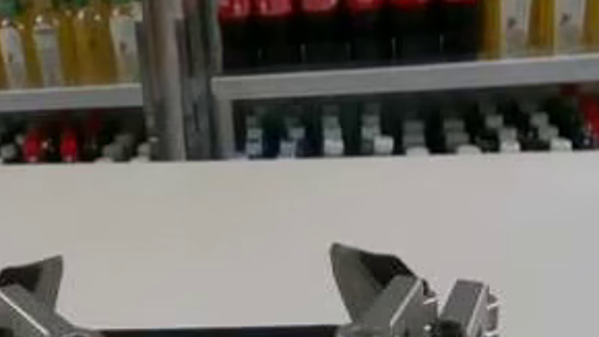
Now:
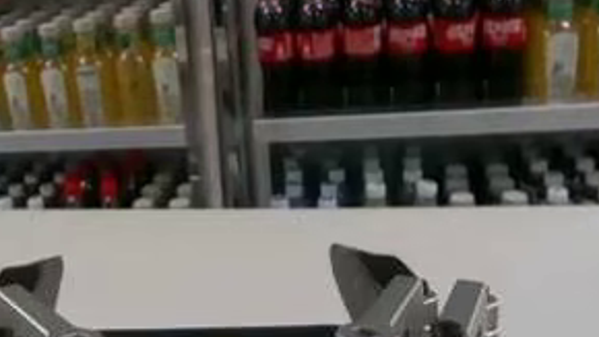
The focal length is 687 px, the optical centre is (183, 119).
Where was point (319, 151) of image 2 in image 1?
[279, 109]
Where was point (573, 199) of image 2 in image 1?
[525, 152]
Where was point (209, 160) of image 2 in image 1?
[171, 118]
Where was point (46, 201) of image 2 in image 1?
[7, 162]
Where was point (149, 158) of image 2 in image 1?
[109, 117]
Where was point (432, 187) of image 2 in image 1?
[389, 142]
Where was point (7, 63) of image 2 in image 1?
out of view
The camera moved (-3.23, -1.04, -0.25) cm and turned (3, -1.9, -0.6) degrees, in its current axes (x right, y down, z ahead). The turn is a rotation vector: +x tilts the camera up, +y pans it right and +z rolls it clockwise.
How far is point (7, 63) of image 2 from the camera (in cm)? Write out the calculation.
Same point in image 1: out of view, so can't triangulate
Depth ≈ 128.3 cm
